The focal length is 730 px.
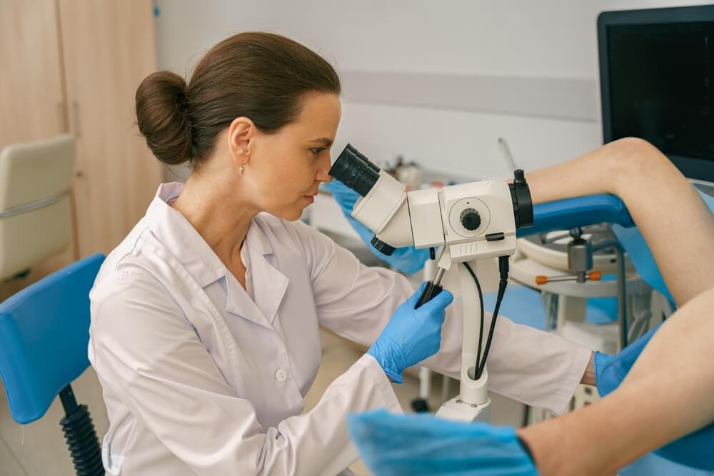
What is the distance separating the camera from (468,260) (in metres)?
1.08

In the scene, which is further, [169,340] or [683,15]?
[683,15]

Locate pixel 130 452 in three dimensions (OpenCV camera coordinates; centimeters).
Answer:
(-38, 36, 123)

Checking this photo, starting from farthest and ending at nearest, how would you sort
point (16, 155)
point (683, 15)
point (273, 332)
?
point (16, 155) > point (683, 15) > point (273, 332)

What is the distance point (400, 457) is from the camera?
1.94ft

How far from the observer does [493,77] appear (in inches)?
124

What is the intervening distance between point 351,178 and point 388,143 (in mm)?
2711

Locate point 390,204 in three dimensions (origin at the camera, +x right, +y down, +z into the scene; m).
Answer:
(0.05, -0.05, 1.07)

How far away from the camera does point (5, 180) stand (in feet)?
10.2

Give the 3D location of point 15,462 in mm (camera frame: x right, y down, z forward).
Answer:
(-1206, 794, 2588)

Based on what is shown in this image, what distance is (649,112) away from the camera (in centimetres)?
210

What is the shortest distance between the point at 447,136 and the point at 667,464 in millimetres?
2527

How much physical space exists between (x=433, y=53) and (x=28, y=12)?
225 centimetres

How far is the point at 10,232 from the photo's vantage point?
324 centimetres

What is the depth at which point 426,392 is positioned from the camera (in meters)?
2.84

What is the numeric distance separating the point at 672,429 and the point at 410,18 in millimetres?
3042

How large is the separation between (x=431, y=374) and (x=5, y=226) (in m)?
1.95

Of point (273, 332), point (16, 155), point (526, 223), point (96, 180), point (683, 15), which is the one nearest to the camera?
point (526, 223)

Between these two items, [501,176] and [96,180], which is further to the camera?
[96,180]

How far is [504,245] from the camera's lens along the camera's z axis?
106 cm

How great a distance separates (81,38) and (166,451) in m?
3.47

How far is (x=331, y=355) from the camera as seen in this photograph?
11.3 feet

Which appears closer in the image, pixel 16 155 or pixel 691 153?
pixel 691 153
